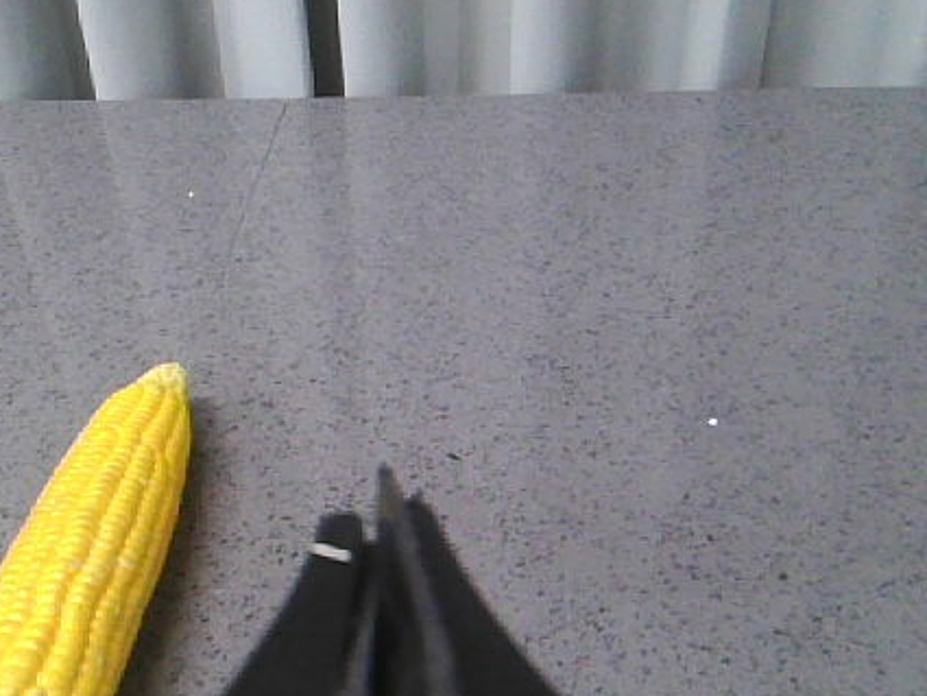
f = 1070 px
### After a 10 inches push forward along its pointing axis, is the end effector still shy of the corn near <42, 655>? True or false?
False

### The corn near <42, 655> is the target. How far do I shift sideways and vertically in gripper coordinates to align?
Move the gripper 93 millimeters left and 128 millimeters down.

